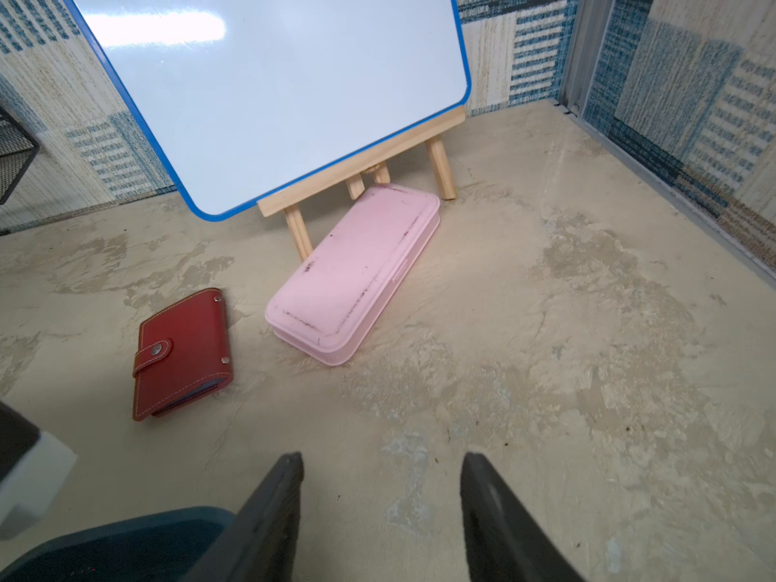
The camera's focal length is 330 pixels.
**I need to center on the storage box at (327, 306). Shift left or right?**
Left.

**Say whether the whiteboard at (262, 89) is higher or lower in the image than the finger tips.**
Higher.

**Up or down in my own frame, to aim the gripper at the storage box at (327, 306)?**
Down.

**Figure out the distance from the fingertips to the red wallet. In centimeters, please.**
26.1 cm.

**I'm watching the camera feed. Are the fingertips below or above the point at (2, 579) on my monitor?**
Above.

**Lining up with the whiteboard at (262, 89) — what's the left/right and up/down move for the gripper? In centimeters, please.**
10.3 cm to the left, 10.4 cm up.

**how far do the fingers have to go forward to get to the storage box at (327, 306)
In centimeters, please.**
18.3 cm.

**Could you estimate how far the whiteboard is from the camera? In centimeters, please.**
27.6 cm.

